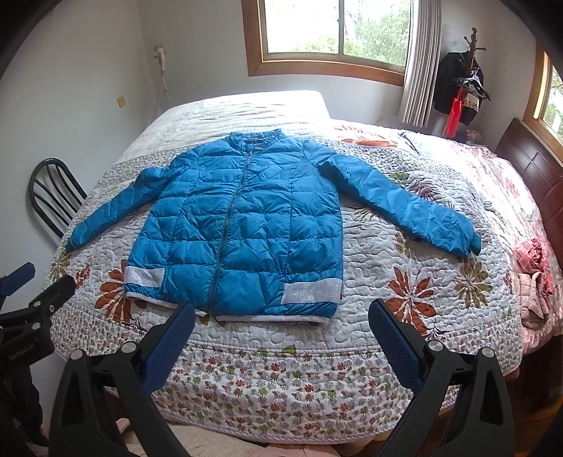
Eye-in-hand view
- Give me the range from the camera to the surface at (109, 300). Give it in millimeters. Roughly is fine. Reply in plain English.
- Close to 348 millimetres.
- How far does the camera sit from the surface at (306, 220), in millimeters? Roughly is fine. Reply in plain English.
- Maybe 415 millimetres.
- Report the point-to-point distance between the surface at (306, 220) and the surface at (276, 85). Give it in millimeters. Roughly is fine. Reply in plain English.
- Looks like 1781 millimetres.
